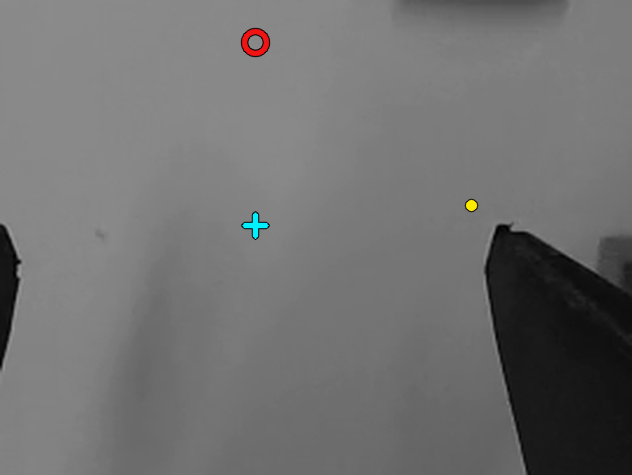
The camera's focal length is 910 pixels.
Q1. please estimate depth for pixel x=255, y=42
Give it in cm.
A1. 26.1 centimeters

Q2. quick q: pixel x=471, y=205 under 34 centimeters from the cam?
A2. yes

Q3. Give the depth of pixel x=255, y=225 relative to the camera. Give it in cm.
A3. 27.9 centimeters

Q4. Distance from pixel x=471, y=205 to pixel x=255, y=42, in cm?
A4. 8.0 centimeters

